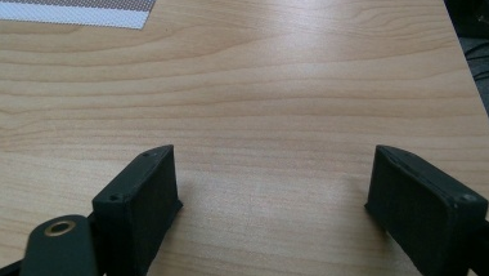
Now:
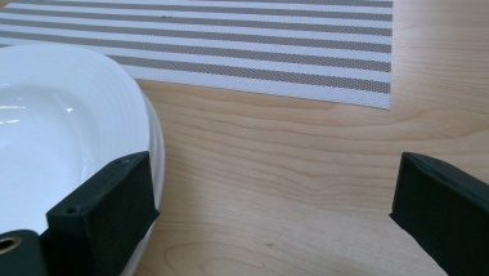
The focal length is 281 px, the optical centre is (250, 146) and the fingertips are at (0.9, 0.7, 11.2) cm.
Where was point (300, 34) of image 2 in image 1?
out of view
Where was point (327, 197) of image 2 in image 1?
[21, 137]
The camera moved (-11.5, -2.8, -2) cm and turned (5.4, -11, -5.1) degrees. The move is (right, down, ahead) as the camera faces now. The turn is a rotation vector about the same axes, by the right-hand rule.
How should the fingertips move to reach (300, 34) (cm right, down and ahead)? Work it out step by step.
Match in image 1: out of view, so can't triangulate
Depth by eye ≈ 24.3 cm
Right of the camera = (x - centre x) * depth / focal length = (300 - 250) * 24.3 / 281 = 4.3 cm
Down from the camera = (y - centre y) * depth / focal length = (34 - 146) * 24.3 / 281 = -9.7 cm
Offset = (right, down, depth) - fingertips = (4.3, -9.7, 24.3) - (0.9, 0.7, 11.2) = (3.4, -10.4, 13.1) cm
Would the fingertips close on that exact spot? no
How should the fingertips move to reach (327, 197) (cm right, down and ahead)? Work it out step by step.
Match in image 1: (21, 137)
Lens distortion: small
Corrected for the turn = (21, 137) rotated by (-5.4, 11, 5.1) degrees = (100, 147)
Disparity in x = 100 - 327 = -227 px
Pixels from centre = 100 - 250 = -150 px
Depth = (focal length * move right - pixels from centre * move ahead) / disparity = (281 * (-11.5) - (-150) * (-2)) / (-227) = (-3231.5 - 300) / (-227) = -3531.5 / (-227) = 15.6 cm
Right of the camera = (x - centre x) * depth / focal length = (327 - 250) * 15.6 / 281 = 4.3 cm
Down from the camera = (y - centre y) * depth / focal length = (197 - 146) * 15.6 / 281 = 2.8 cm
Offset = (right, down, depth) - fingertips = (4.3, 2.8, 15.6) - (0.9, 0.7, 11.2) = (3.4, 2.1, 4.4) cm
Would the fingertips close on that exact spot? no
